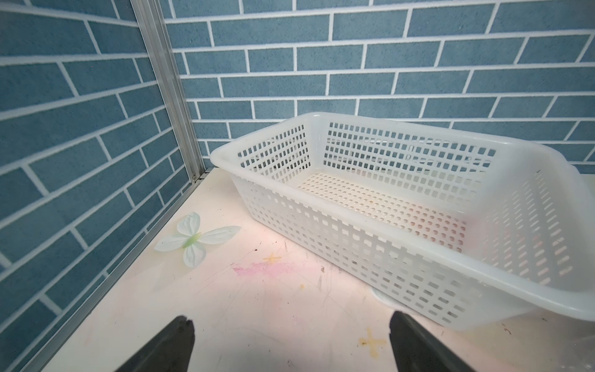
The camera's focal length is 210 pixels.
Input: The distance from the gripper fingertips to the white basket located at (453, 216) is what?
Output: 13 in
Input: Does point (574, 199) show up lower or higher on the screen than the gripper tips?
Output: higher
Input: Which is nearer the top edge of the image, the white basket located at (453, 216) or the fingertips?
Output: the white basket located at (453, 216)
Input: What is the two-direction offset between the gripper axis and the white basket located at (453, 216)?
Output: right by 10 in and down by 3 in
